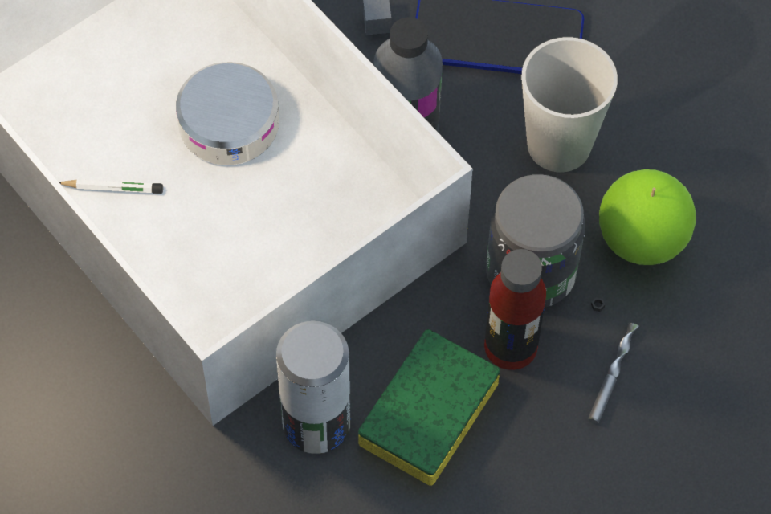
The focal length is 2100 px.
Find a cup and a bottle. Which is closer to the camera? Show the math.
Cup: pixel (568, 91), depth ~ 174.9 cm
Bottle: pixel (516, 311), depth ~ 158.6 cm
Compare the depths: 158.6 < 174.9
Closer to the camera: bottle
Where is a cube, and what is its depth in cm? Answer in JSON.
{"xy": [377, 16], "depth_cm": 180.6}
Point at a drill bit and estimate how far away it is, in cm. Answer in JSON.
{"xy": [611, 377], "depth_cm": 166.1}
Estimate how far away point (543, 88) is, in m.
1.740
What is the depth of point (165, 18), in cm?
182.6
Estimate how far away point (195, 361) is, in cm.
156.2
